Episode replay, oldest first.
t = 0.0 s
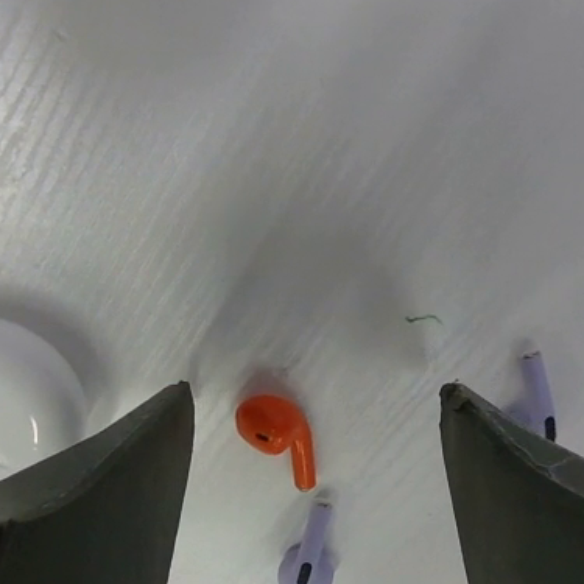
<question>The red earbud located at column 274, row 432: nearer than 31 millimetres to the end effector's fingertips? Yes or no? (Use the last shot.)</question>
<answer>Yes.</answer>
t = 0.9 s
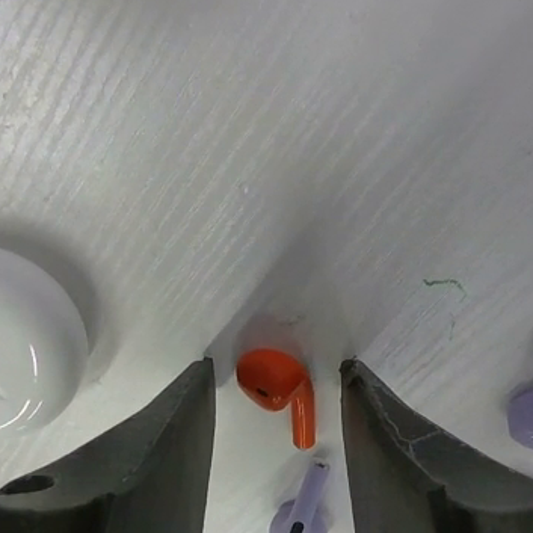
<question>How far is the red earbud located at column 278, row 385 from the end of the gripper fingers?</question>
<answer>Around 4 millimetres.</answer>
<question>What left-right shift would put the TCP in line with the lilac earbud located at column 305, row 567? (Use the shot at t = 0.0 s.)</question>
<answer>3 millimetres left.</answer>
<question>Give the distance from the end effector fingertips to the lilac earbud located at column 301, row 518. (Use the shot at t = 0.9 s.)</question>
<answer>Around 42 millimetres.</answer>
